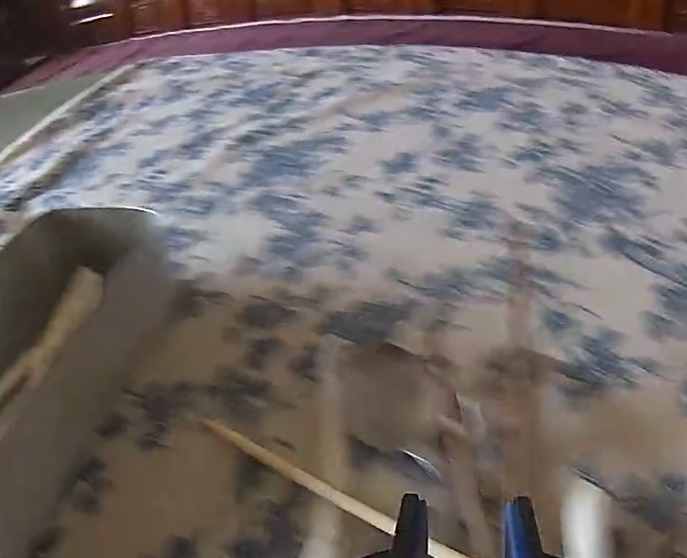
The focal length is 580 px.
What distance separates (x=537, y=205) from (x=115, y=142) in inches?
16.65

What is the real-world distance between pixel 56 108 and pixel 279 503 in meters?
0.717

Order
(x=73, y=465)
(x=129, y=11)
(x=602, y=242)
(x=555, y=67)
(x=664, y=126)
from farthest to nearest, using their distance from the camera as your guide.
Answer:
1. (x=129, y=11)
2. (x=555, y=67)
3. (x=664, y=126)
4. (x=602, y=242)
5. (x=73, y=465)

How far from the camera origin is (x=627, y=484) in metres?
0.198

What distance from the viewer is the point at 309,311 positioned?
307 mm

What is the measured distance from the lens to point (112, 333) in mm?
274

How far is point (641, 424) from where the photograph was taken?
21.8cm

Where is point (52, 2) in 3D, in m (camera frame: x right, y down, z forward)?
(-1.023, -0.958, 1.638)

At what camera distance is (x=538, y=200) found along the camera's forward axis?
1.174ft

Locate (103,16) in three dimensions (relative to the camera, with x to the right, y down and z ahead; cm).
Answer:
(-77.5, -82.7, 157.5)

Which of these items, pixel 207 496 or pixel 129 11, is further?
pixel 129 11

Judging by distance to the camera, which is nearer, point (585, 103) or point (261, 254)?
point (261, 254)

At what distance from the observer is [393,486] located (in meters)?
0.219

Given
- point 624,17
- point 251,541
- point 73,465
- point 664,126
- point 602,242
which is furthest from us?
point 624,17

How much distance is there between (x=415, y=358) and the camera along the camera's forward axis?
10.63 inches

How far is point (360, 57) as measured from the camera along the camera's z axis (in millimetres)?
627

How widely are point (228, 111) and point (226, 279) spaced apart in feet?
0.907

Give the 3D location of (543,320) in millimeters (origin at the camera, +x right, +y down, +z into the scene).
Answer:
(98, 20, 275)

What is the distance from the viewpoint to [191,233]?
389 mm

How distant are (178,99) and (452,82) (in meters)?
0.301

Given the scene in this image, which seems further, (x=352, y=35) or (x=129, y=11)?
(x=129, y=11)

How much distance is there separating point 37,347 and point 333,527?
0.739ft

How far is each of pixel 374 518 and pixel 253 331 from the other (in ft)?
0.418
